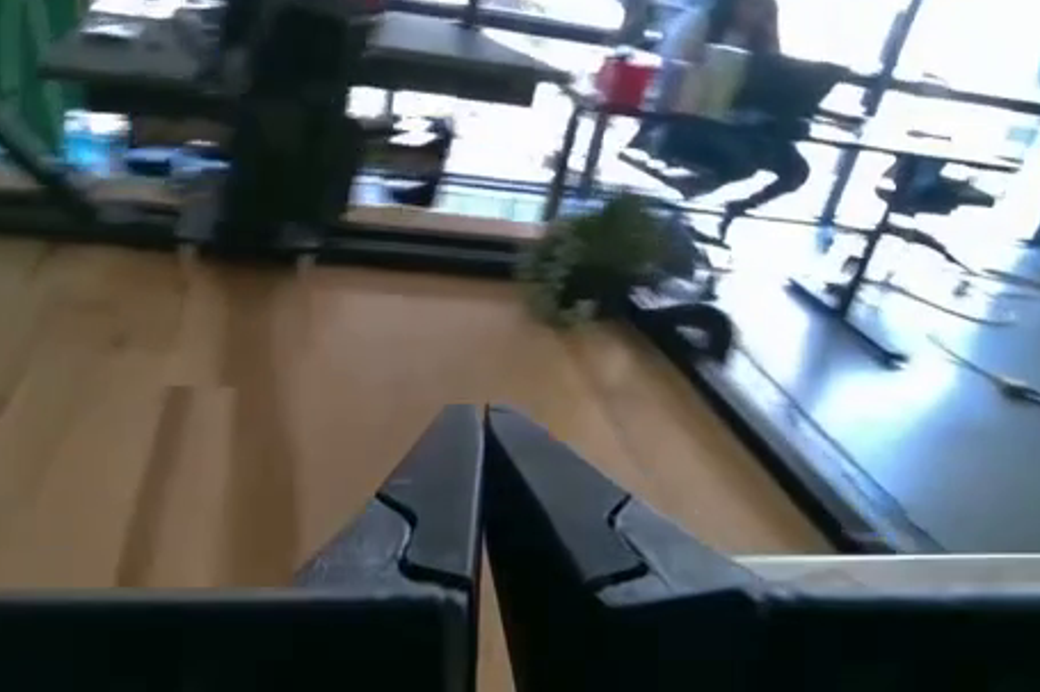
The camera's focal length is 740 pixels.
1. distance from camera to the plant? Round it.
It's 66 cm away.
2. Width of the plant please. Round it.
9 cm wide.
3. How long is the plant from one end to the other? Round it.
I'd put the plant at 13 cm.
